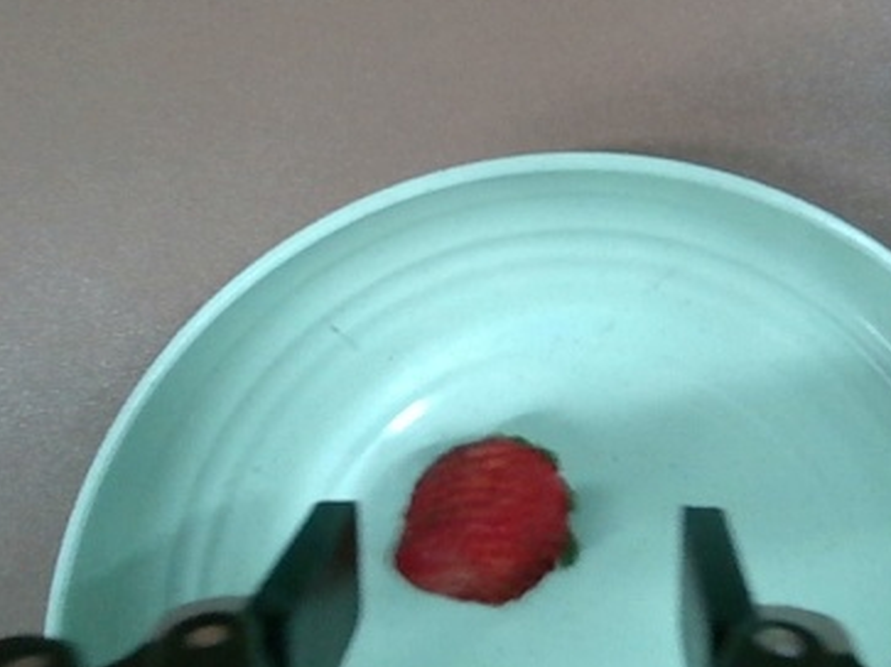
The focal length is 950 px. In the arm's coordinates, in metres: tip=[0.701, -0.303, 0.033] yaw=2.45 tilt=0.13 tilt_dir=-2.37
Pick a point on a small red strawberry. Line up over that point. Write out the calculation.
Small red strawberry: pixel (489, 518)
Going straight down, the gripper lands at: (517, 585)
Gap right in the picture ≈ -0.005 m
Gap up in the picture ≈ 0.010 m
Picture right, in the arm's axes = (cos(yaw), sin(yaw)) = (cos(2.45), sin(2.45)) = (-0.770, 0.638)
Picture up, in the arm's axes = (-sin(yaw), cos(yaw)) = (-0.638, -0.770)
Move = gap right · picture right + gap up · picture up = -0.005 · (-0.770, 0.638) + 0.010 · (-0.638, -0.770) = (-0.003, -0.011) m
Target = tip + move = (0.701, -0.303) + (-0.003, -0.011) = (0.698, -0.314) m
Distance to move = √((-0.003)² + (-0.011)²) = 0.011 m
Lined up before moving (within 0.02 m)? 0.011 < 0.02, so yes
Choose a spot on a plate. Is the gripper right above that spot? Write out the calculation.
Plate: pixel (862, 393)
Going straight down, the gripper lands at: (517, 585)
Gap right in the picture ≈ 0.068 m
Gap up in the picture ≈ 0.029 m
Picture right, in the arm's axes = (cos(yaw), sin(yaw)) = (cos(2.45), sin(2.45)) = (-0.770, 0.638)
Picture up, in the arm's axes = (-sin(yaw), cos(yaw)) = (-0.638, -0.770)
Move = gap right · picture right + gap up · picture up = 0.068 · (-0.770, 0.638) + 0.029 · (-0.638, -0.770) = (-0.071, 0.021) m
Target = tip + move = (0.701, -0.303) + (-0.071, 0.021) = (0.630, -0.282) m
Distance to move = √((-0.071)² + 0.021²) = 0.074 m
Lined up (within 0.02 m)? 0.074 ≥ 0.02, so no
